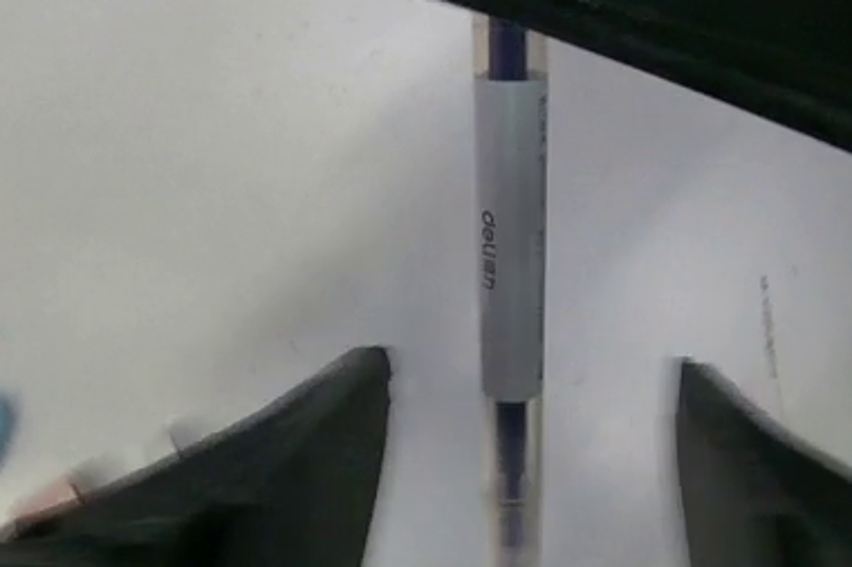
Along the tool axis, the grey pen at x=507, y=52 sits beyond the tool tip by 14 mm.
Measured sideways from the fingers, the position of the grey pen is 1 mm left.
